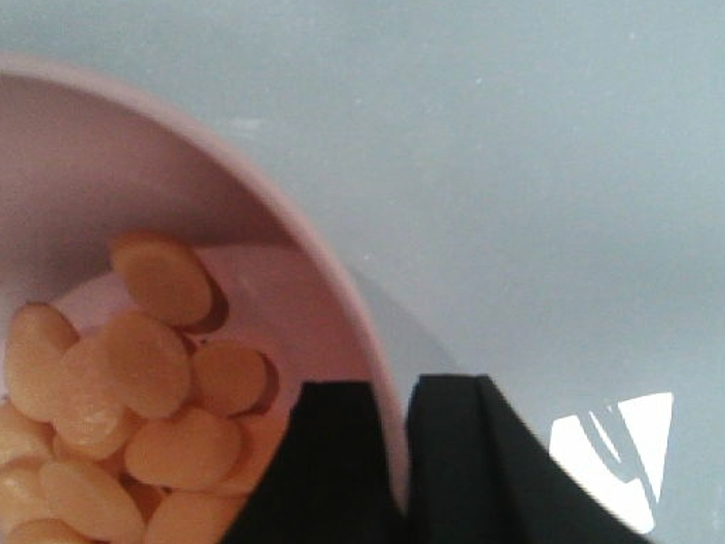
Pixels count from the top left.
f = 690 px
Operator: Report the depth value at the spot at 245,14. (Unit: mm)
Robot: 160 mm
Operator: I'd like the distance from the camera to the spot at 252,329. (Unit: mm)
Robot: 165 mm
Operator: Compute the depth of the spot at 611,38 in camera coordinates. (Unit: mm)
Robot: 153 mm
